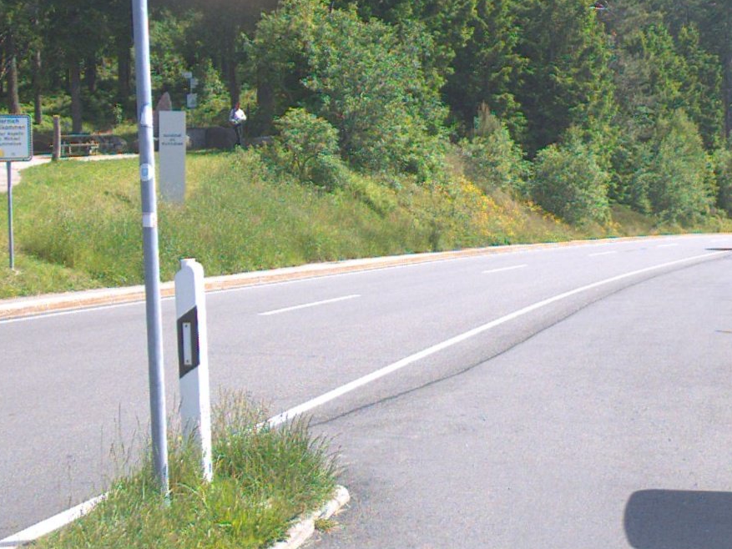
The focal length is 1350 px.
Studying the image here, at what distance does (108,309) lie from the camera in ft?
67.7

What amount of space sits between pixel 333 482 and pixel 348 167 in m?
43.1

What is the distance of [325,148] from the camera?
42930mm

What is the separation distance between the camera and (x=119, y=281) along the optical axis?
1069 inches

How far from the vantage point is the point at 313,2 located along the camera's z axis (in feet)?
167

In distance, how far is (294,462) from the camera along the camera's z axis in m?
6.46

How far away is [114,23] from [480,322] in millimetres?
50595

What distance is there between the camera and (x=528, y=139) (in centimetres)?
7607

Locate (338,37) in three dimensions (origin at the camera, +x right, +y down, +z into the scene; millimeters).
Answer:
(-1010, -8230, 48835)

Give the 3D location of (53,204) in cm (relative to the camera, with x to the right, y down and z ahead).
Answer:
(-739, -159, 3238)

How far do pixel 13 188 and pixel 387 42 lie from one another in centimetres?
1731

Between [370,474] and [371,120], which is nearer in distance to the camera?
[370,474]

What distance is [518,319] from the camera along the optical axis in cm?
1662

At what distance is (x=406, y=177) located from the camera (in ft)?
172

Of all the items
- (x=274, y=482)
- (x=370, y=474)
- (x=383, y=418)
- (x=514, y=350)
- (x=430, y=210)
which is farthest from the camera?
(x=430, y=210)

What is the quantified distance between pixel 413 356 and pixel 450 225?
38.1 m

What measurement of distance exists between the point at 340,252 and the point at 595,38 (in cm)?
4205

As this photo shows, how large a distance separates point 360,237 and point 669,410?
32118mm

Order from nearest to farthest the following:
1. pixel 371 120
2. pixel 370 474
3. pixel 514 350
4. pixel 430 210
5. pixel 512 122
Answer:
pixel 370 474, pixel 514 350, pixel 371 120, pixel 430 210, pixel 512 122

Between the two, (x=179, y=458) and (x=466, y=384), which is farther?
(x=466, y=384)

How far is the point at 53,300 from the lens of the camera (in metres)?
21.4

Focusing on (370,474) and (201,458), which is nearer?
(201,458)

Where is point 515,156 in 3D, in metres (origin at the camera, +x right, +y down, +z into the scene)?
(7.91, -5.98, 70.98)
